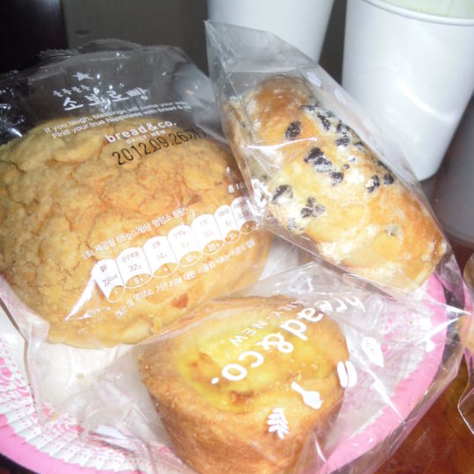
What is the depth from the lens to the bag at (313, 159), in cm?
25.1
